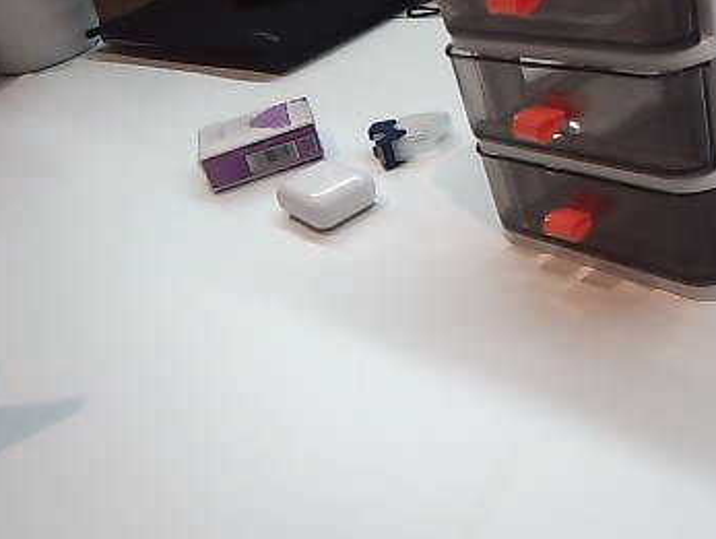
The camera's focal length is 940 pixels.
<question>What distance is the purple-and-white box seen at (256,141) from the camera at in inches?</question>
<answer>23.2 in</answer>
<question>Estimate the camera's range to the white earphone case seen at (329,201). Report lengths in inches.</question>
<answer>19.9 in</answer>
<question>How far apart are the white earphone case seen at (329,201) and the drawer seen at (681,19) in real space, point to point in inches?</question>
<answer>9.6 in</answer>
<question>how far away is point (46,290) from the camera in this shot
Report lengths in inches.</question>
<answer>21.8 in</answer>
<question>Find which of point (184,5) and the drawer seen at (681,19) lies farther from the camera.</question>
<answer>Point (184,5)</answer>
